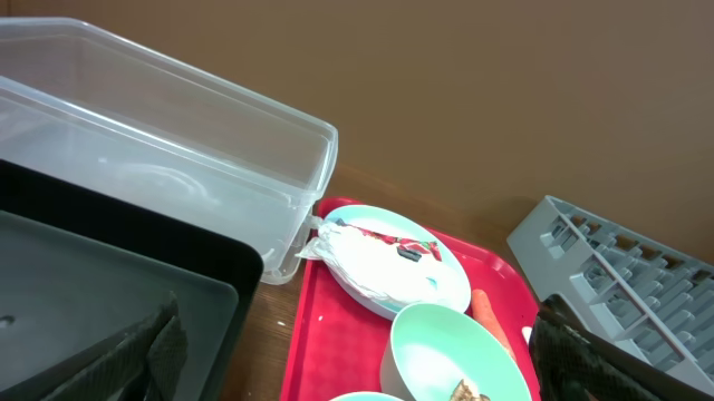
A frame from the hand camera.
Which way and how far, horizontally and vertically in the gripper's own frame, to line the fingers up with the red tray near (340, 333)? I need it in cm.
1.4 to the left / 16.9 down
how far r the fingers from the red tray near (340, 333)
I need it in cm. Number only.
23.3
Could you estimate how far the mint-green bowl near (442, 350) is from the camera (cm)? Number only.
32.9
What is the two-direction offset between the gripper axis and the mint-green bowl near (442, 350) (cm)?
7.8 to the right / 19.5 down
